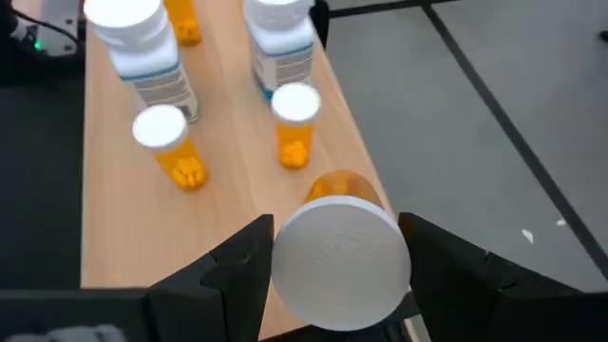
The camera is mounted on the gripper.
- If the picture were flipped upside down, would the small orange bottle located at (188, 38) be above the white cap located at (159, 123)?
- no
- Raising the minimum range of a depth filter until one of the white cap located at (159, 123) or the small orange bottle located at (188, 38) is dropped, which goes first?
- the white cap
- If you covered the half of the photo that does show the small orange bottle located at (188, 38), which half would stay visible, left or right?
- right
